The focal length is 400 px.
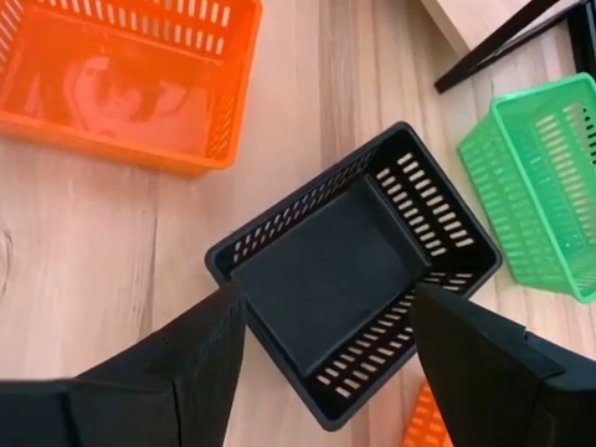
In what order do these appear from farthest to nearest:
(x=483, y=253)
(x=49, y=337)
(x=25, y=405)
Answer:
(x=483, y=253) → (x=49, y=337) → (x=25, y=405)

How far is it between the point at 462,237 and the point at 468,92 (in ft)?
0.52

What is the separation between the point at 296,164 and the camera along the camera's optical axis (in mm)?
289

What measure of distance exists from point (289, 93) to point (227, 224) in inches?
4.34

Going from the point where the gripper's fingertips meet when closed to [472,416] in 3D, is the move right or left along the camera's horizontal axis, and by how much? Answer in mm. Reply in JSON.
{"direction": "right", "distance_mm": 24}

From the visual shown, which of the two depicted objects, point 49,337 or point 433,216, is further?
point 433,216

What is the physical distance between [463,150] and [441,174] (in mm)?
88

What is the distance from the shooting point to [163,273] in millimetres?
245

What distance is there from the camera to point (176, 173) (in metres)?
0.26

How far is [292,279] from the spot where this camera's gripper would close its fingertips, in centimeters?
16.0

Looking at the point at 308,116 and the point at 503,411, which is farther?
the point at 308,116

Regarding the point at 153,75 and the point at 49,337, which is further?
the point at 153,75

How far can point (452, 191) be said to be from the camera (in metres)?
0.26

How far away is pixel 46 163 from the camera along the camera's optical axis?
0.784 ft

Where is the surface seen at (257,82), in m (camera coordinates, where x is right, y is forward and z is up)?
(-0.029, 0.294, 0.102)

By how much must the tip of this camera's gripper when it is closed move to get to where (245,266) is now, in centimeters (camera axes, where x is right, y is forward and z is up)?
(-4.4, 15.0, -0.8)

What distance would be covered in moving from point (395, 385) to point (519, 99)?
226mm

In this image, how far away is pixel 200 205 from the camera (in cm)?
26.1

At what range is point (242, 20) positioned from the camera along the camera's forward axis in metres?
0.25

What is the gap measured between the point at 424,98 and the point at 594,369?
0.31 metres

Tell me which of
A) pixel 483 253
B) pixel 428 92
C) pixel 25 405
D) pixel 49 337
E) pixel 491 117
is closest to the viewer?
pixel 25 405

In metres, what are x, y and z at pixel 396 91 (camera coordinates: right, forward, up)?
(0.081, 0.330, 0.108)

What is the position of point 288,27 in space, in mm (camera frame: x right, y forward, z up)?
(-7, 312, 151)

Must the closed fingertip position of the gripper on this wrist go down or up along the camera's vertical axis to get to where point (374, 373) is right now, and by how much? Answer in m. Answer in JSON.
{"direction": "down", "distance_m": 0.064}

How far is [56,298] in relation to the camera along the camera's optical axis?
22.5 centimetres

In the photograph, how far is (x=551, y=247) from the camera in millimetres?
272

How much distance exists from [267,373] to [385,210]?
5.56 inches
